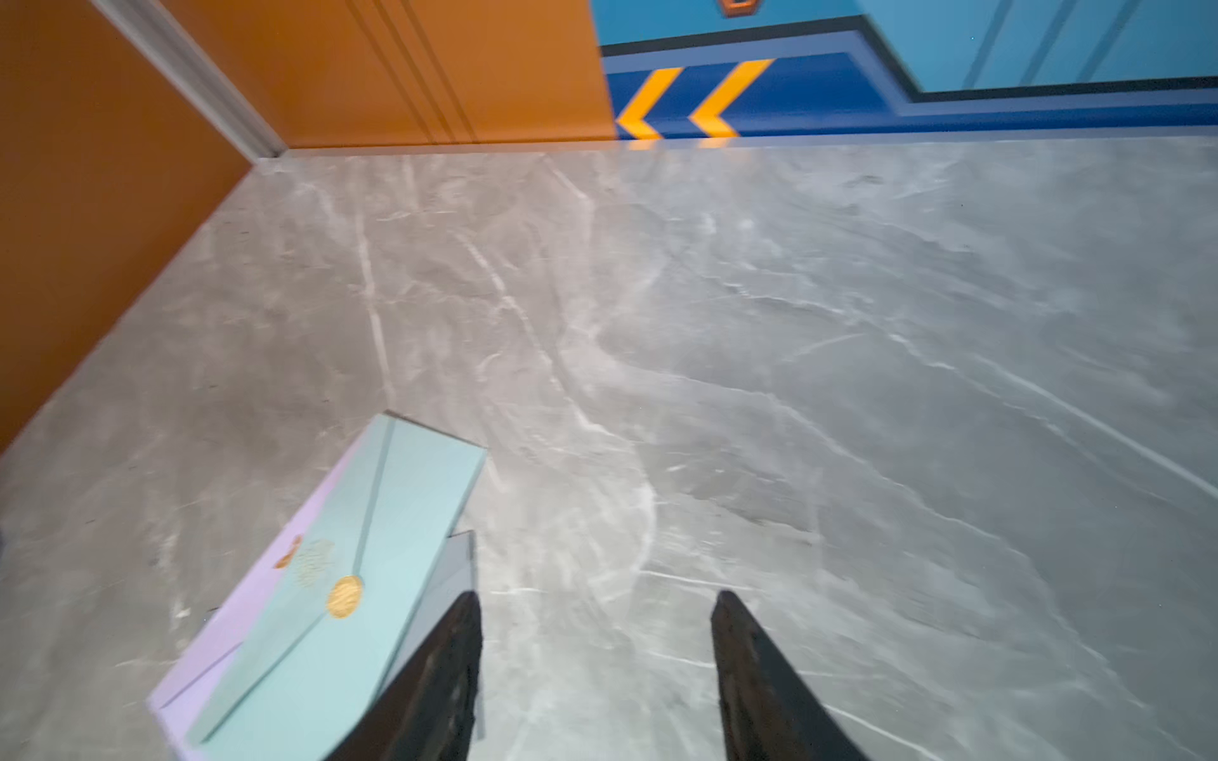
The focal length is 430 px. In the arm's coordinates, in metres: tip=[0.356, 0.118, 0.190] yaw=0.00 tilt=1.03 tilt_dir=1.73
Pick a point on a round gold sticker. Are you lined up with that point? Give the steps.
Round gold sticker: at (349, 588)
Going straight down, the gripper lands at: (675, 638)
Error right in the image ≈ -0.223 m
Error up in the image ≈ 0.027 m
Image right, in the arm's axes = (cos(yaw), sin(yaw)) = (cos(0.00), sin(0.00)) = (1.000, 0.000)
Image up, in the arm's axes = (-sin(yaw), cos(yaw)) = (0.000, 1.000)
Move = error right × image right + error up × image up = -0.223 × (1.000, 0.000) + 0.027 × (0.000, 1.000) = (-0.223, 0.027) m
Goal = tip + move = (0.356, 0.118) + (-0.223, 0.027) = (0.133, 0.145) m
Distance to move = √((-0.223)² + 0.027²) = 0.225 m
Lined up (within 0.02 m)? 0.225 ≥ 0.02, so no
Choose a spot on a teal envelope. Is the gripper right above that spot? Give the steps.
Teal envelope: at (298, 688)
Going straight down, the gripper lands at: (675, 638)
Error right in the image ≈ -0.245 m
Error up in the image ≈ -0.028 m
Image right, in the arm's axes = (cos(yaw), sin(yaw)) = (cos(0.00), sin(0.00)) = (1.000, 0.000)
Image up, in the arm's axes = (-sin(yaw), cos(yaw)) = (0.000, 1.000)
Move = error right × image right + error up × image up = -0.245 × (1.000, 0.000) + (-0.028) × (0.000, 1.000) = (-0.245, -0.028) m
Goal = tip + move = (0.356, 0.118) + (-0.245, -0.028) = (0.111, 0.090) m
Distance to move = √((-0.245)² + (-0.028)²) = 0.247 m
Lined up (within 0.02 m)? 0.247 ≥ 0.02, so no
